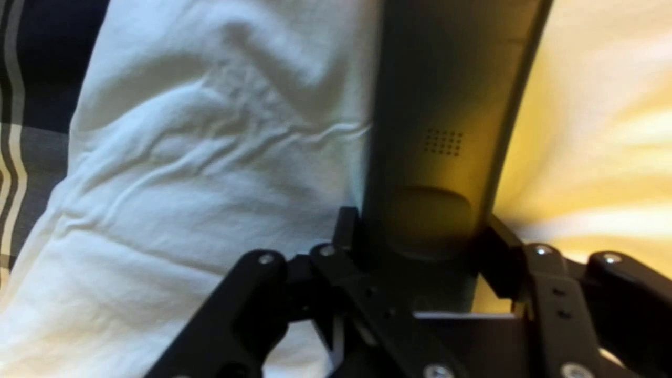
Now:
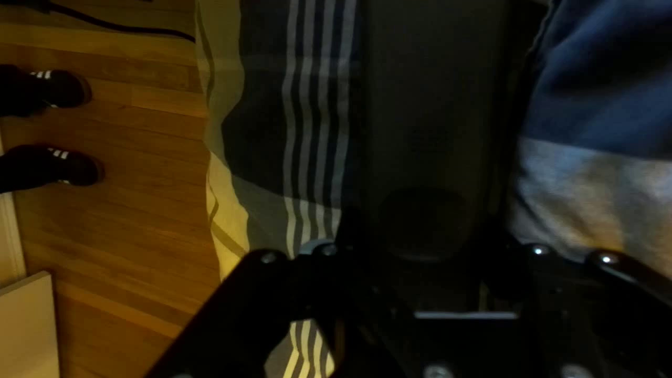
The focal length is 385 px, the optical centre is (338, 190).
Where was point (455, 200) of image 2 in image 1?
moved
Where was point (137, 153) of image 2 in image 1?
out of view
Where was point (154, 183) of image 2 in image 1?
out of view
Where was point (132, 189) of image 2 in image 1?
out of view
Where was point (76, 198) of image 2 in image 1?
out of view
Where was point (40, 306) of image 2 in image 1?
out of view
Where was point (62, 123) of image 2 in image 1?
out of view
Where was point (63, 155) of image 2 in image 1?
out of view
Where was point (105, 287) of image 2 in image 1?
out of view
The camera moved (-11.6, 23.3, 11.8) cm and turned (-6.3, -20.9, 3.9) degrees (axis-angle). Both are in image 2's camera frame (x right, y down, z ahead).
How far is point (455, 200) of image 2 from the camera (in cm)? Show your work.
Match in image 1: it moved, so can't triangulate
Estimated depth: about 13.8 cm
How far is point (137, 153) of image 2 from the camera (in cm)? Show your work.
Match in image 1: out of view, so can't triangulate
Estimated depth: about 112.3 cm
